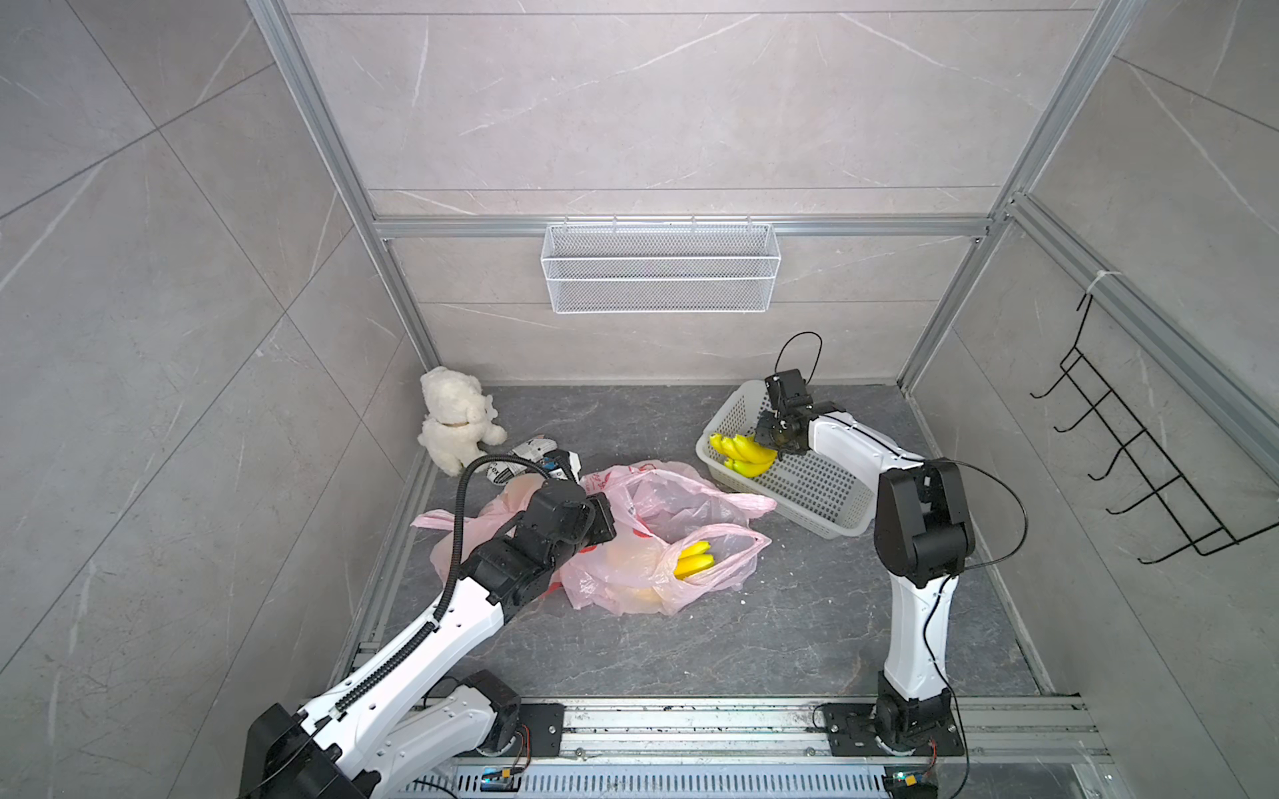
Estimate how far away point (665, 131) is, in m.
0.820
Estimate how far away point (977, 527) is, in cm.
103.2
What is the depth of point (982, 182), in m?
0.895
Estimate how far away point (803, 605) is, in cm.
87.5
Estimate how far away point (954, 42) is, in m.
0.740
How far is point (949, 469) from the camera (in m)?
0.569
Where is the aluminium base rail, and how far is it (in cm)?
(639, 748), 74.2 cm
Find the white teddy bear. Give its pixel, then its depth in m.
(459, 427), 0.997 m
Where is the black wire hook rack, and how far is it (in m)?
(1156, 481), 0.659 m
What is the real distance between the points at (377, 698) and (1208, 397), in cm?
94.9
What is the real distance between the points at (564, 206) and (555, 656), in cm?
81.4
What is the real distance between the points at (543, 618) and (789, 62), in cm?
99.6
